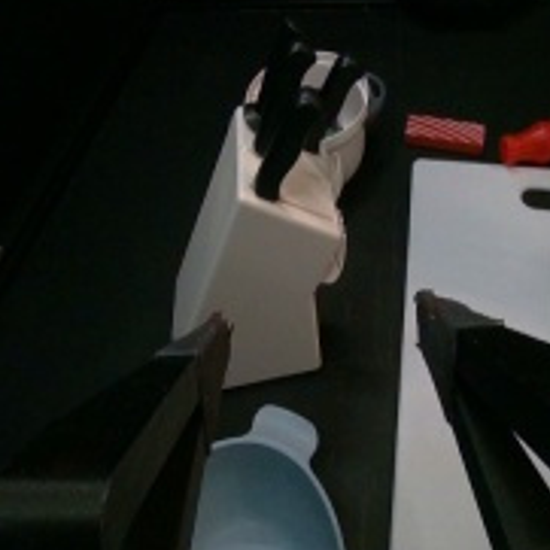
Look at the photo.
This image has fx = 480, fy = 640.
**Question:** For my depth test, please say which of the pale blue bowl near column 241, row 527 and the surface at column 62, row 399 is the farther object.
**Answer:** surface at column 62, row 399

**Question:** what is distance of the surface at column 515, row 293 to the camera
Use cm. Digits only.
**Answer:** 34.8

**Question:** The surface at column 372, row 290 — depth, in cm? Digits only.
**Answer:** 37.4

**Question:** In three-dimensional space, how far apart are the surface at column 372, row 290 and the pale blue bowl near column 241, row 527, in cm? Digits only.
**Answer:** 16.5

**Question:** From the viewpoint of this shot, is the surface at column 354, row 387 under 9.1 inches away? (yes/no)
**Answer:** No

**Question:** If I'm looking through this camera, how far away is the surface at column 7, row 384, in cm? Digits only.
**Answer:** 38.6

